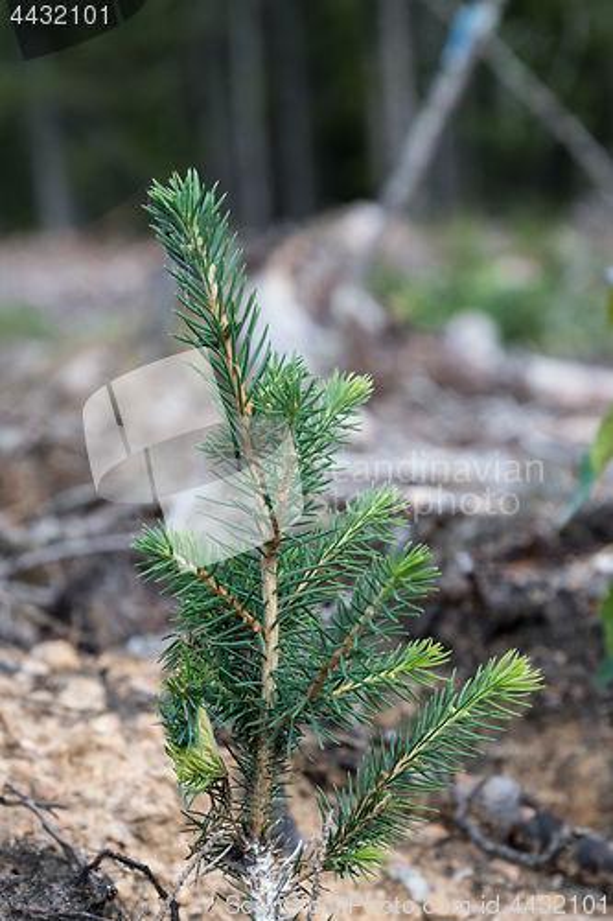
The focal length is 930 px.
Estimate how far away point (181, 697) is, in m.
0.303
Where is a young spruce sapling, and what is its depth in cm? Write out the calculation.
Pixel: (282, 603)
Edge pixels: (194, 172), (348, 874)
Size in pixels = √((348 − 194)² + (874 − 172)²) = 719 px
Actual size ≈ 24.1 cm
Depth = focal length × actual size / size in pixels = 930 × 24.1 / 719 = 31.2 cm
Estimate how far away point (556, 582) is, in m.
0.585
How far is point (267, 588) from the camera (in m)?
0.311
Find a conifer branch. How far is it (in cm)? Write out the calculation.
Pixel: (219, 592)
Edge pixels: (175, 553), (260, 629)
Size in pixels = √((260 − 175)² + (629 − 553)²) = 114 px
Actual size ≈ 3.7 cm
Depth = focal length × actual size / size in pixels = 930 × 3.7 / 114 = 30.2 cm
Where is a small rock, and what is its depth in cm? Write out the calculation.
Pixel: (499, 805)
Edge pixels: (497, 839), (501, 774)
Size in pixels = √((501 − 497)² + (839 − 774)²) = 65 px
Actual size ≈ 3.2 cm
Depth = focal length × actual size / size in pixels = 930 × 3.2 / 65 = 45.8 cm
